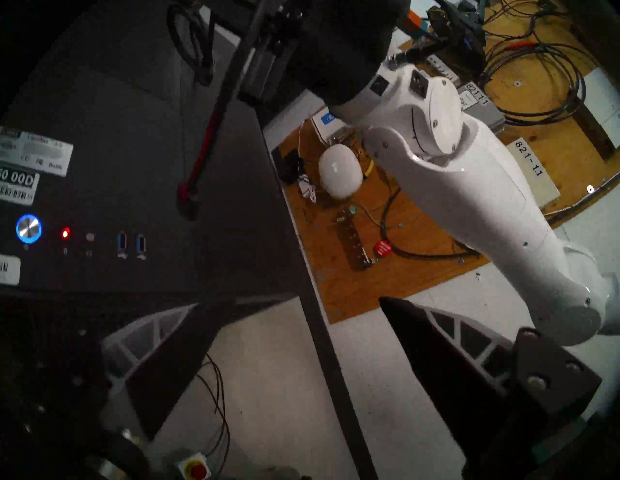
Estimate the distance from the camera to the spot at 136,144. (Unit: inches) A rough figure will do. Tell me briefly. 7in.
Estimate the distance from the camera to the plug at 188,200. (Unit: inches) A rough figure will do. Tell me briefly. 8in.
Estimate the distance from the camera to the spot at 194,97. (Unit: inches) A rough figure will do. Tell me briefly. 11in.
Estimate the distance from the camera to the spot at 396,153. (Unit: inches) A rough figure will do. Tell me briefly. 9in.
